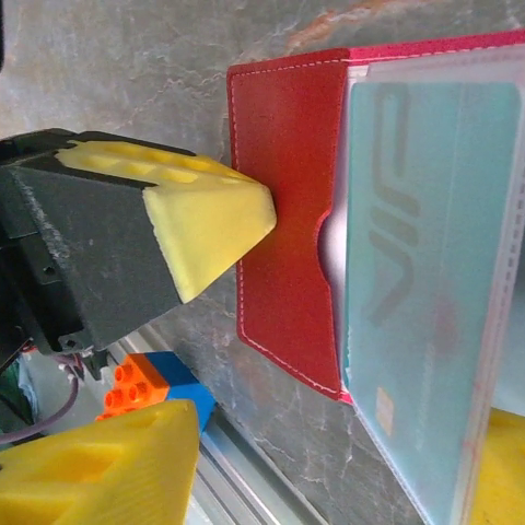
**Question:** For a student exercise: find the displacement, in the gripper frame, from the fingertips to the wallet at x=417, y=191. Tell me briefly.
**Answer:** The move is 1.8 cm to the right, 4.9 cm up and 0.9 cm forward.

